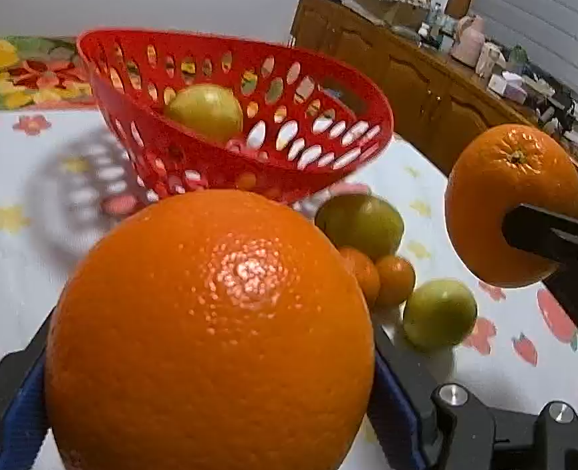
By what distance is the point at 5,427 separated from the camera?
0.056 m

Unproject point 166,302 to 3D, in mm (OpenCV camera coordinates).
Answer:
(-21, 12, 69)

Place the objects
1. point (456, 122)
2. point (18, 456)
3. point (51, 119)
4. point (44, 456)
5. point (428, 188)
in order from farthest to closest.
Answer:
point (456, 122)
point (428, 188)
point (51, 119)
point (44, 456)
point (18, 456)

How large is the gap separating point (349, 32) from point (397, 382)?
2.090 metres

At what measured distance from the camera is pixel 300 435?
0.070 metres

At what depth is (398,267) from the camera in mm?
276

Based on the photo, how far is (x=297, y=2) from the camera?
2.170 m

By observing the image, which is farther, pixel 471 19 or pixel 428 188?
pixel 471 19

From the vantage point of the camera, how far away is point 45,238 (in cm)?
22.6

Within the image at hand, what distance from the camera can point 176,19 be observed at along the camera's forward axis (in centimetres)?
191.2

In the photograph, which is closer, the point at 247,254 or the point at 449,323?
the point at 247,254

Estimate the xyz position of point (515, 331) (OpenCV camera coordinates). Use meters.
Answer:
(0.209, 0.089, 0.327)

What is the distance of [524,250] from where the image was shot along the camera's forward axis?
0.494 feet

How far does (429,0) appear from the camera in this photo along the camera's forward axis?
5.571ft

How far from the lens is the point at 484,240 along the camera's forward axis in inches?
6.70

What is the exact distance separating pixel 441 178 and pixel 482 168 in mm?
357

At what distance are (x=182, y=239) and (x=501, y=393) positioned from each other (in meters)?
0.292

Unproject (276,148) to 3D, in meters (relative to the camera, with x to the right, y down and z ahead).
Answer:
(-0.011, -0.081, 0.382)

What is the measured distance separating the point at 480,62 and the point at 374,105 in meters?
1.609

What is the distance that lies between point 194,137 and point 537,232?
0.164 m

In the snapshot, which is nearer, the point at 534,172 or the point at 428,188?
the point at 534,172

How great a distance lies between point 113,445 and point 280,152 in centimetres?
33.4

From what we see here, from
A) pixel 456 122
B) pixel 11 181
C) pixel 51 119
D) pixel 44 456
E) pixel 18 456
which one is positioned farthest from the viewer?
pixel 456 122
